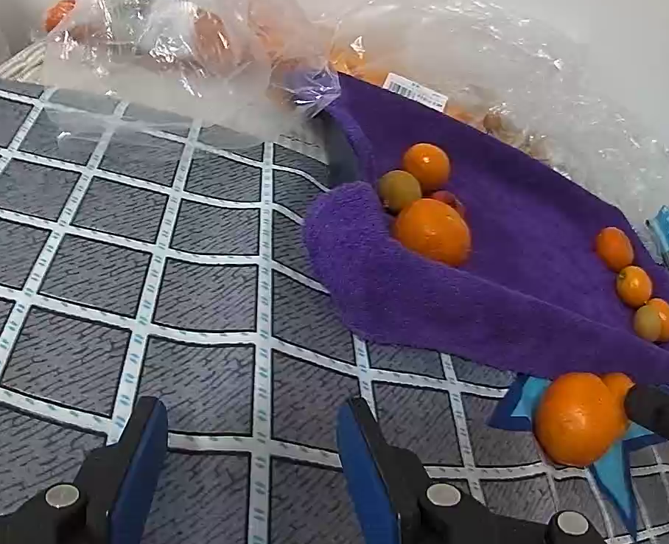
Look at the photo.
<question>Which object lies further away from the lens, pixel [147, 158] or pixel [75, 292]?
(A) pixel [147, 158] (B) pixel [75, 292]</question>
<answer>A</answer>
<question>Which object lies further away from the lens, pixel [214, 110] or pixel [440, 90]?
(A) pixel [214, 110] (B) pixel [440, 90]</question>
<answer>B</answer>
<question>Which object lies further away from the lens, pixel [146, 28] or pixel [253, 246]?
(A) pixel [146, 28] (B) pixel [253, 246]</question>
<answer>A</answer>
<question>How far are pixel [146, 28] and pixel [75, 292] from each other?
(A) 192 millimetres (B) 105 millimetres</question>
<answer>A</answer>
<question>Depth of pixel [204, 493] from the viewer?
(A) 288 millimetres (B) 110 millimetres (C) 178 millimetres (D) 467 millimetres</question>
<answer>B</answer>
